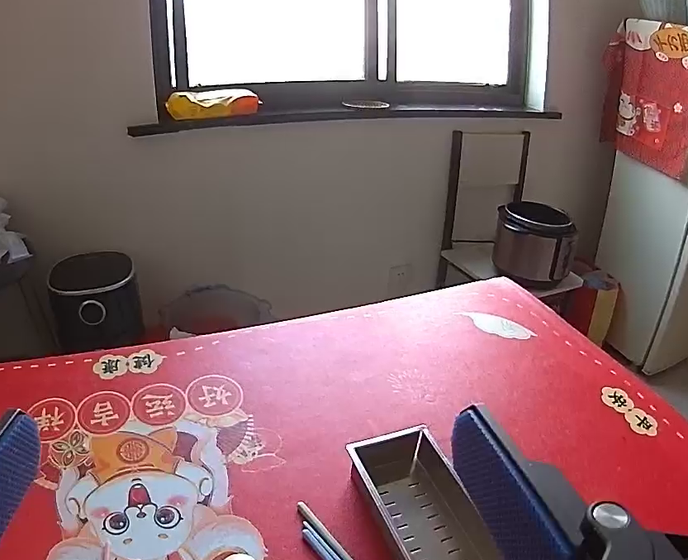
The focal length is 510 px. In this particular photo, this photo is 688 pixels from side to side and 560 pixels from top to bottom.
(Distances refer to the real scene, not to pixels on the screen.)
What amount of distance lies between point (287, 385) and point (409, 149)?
1118 mm

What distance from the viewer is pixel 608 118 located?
5.998ft

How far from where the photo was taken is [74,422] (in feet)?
1.80

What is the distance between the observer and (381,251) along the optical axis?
1714 millimetres

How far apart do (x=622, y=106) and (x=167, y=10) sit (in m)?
1.70

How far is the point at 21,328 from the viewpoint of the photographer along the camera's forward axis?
3.985 feet

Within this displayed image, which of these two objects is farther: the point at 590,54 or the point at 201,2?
the point at 590,54

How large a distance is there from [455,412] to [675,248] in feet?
5.05

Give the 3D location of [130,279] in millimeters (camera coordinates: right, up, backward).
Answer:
(-524, 0, -1181)

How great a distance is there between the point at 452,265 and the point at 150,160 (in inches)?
41.44

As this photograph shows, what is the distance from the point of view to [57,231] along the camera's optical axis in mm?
1219

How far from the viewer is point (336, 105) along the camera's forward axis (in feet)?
4.86

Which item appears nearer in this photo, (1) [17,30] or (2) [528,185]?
(1) [17,30]

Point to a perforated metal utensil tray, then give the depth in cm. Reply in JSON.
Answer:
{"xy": [443, 546], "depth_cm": 44.8}

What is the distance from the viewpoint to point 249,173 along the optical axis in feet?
4.57

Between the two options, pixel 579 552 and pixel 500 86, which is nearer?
pixel 579 552

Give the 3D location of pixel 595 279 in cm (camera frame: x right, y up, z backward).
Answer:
(104.9, -0.4, -192.7)

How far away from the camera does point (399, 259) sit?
176.0cm

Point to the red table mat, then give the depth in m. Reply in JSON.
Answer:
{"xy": [328, 375], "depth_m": 0.685}
